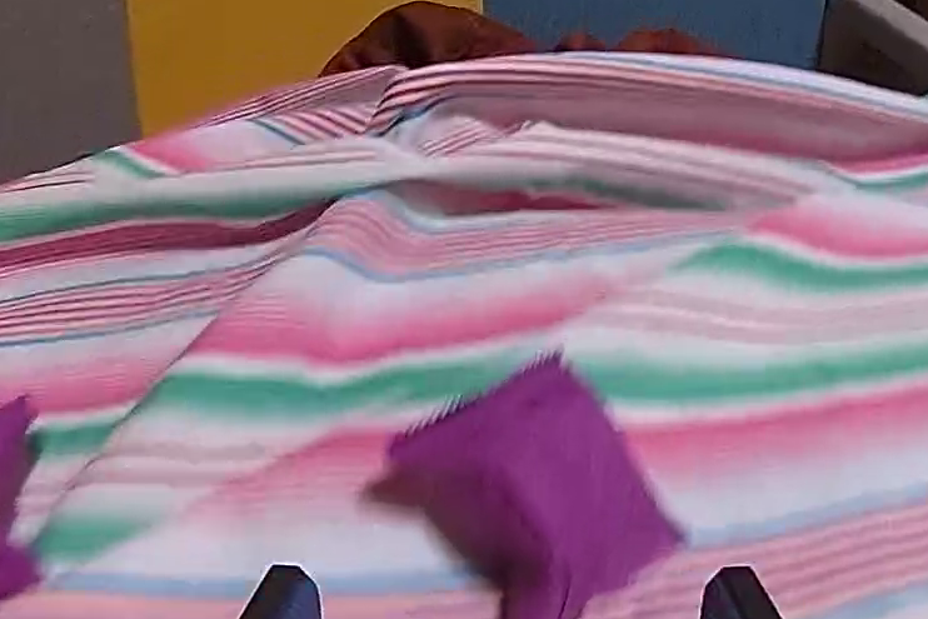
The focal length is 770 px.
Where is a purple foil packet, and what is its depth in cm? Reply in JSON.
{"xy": [528, 479], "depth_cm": 15.8}
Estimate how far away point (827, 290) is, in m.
0.257
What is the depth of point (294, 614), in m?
0.105
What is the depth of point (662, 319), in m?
0.229
